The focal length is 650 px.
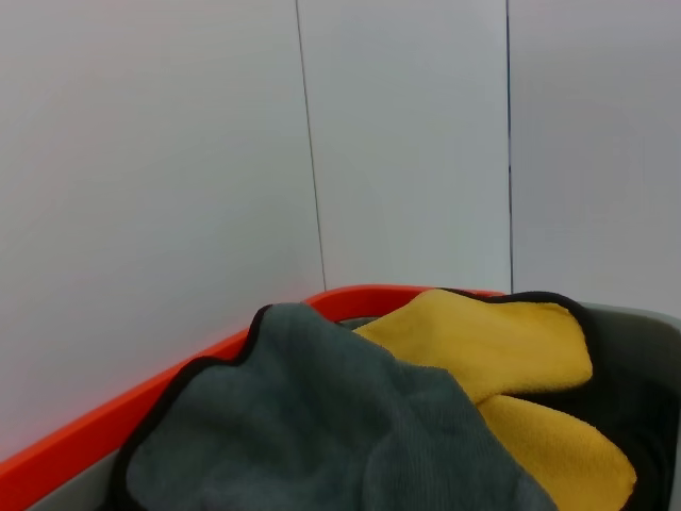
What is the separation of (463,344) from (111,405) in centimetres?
20.7

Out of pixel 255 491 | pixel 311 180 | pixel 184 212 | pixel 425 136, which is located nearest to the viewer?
pixel 255 491

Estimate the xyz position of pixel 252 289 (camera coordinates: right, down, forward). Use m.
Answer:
(-0.056, 0.021, 0.450)

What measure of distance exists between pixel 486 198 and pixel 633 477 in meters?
0.507

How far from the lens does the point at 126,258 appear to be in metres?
0.363

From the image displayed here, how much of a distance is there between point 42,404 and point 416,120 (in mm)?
425

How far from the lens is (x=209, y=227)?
412 millimetres

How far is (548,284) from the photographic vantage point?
0.809 meters

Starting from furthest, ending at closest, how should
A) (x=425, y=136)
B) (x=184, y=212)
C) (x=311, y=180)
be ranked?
(x=425, y=136) > (x=311, y=180) > (x=184, y=212)

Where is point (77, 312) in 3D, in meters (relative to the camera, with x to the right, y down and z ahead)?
(-0.134, 0.028, 0.341)

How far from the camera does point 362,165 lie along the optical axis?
1.813 ft

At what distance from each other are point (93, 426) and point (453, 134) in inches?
19.10

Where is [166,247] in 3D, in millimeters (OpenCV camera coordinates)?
(-99, -6, 386)

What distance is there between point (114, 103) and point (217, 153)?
0.079 meters

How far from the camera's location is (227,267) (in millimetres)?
429

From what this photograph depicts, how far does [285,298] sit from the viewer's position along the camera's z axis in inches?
18.89

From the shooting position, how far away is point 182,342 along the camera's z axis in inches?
15.84

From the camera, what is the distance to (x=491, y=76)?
0.755 meters

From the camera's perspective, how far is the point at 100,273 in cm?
35.0

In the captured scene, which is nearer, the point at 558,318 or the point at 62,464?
the point at 62,464

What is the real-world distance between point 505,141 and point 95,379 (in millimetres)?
593

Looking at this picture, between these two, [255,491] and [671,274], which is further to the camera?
[671,274]

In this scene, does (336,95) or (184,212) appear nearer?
(184,212)
